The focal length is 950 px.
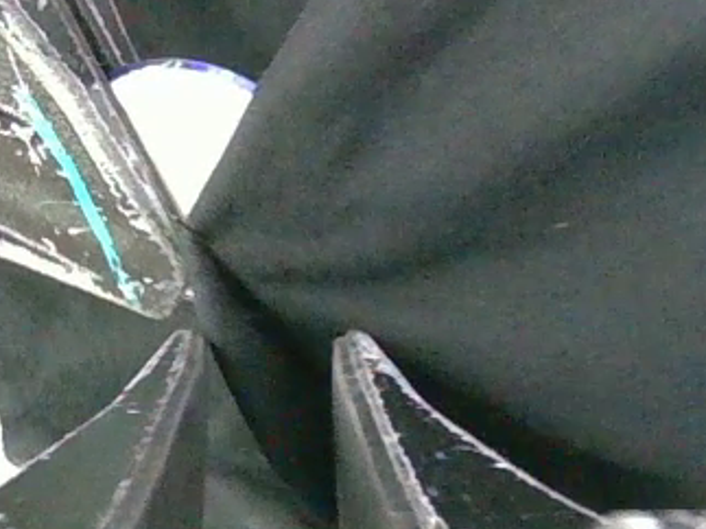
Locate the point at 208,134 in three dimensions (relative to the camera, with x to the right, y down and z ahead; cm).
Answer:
(-2.2, -1.9, 14.0)

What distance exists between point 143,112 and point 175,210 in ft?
0.053

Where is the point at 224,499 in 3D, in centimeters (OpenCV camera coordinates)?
(-2.3, 4.1, 16.7)

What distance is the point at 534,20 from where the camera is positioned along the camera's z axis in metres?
0.150

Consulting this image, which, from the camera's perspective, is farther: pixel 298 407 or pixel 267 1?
pixel 267 1

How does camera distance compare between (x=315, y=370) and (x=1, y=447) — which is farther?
(x=1, y=447)

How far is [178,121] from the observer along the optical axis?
0.137m

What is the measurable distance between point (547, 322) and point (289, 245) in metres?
0.046

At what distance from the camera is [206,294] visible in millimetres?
151

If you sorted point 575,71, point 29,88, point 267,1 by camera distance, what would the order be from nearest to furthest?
point 29,88 → point 575,71 → point 267,1

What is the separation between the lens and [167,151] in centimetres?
14.0

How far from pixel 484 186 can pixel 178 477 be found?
74 mm

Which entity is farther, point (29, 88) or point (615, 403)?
point (615, 403)

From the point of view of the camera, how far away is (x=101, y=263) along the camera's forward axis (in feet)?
0.472

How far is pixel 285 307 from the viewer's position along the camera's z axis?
15.7 cm

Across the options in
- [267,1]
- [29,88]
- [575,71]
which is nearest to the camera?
[29,88]

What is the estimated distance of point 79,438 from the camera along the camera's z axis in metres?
0.098

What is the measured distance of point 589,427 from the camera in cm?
16.6

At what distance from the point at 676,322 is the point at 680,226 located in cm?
1.6

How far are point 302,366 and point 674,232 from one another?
6.6 centimetres

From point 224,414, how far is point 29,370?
60 mm

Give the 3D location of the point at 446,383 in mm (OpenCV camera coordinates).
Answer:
(16, 20, 165)

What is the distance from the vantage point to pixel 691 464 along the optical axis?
6.53 inches
